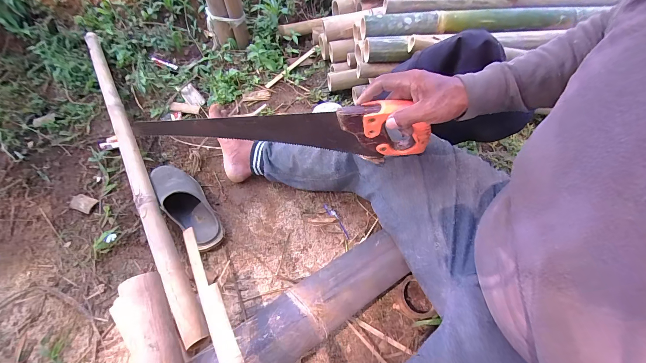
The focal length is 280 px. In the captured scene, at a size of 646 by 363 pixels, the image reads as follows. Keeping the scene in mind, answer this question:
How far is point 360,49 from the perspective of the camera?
2.665 feet

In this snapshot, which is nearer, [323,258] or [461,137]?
[461,137]

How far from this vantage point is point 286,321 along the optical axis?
1.455 feet

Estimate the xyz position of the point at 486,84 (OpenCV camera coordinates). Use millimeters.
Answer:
(208, -123, 358)

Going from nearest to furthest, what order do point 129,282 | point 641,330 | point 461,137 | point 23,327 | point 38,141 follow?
point 641,330 → point 129,282 → point 461,137 → point 23,327 → point 38,141

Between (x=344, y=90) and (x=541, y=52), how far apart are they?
23.13 inches

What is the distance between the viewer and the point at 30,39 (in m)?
1.029

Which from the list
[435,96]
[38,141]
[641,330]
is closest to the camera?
[641,330]

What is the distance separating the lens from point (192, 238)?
17.37 inches

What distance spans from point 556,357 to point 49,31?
59.87 inches

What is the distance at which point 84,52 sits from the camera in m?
1.029

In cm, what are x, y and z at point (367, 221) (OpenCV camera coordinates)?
(10.8, 9.7, 68.3)

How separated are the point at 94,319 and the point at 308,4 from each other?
1139mm

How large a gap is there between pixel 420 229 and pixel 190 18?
3.585 ft

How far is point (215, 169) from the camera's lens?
0.804 m

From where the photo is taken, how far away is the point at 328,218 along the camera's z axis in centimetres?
69.4

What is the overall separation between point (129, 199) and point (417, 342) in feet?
2.598

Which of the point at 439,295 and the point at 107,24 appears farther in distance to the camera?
the point at 107,24

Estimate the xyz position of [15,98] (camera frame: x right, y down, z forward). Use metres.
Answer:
(-1.054, -0.286, 0.965)

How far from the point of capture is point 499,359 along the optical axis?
281 millimetres

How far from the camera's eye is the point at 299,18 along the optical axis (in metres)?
1.059

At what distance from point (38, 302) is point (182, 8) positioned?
996 mm

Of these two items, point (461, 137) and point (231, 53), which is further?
point (231, 53)
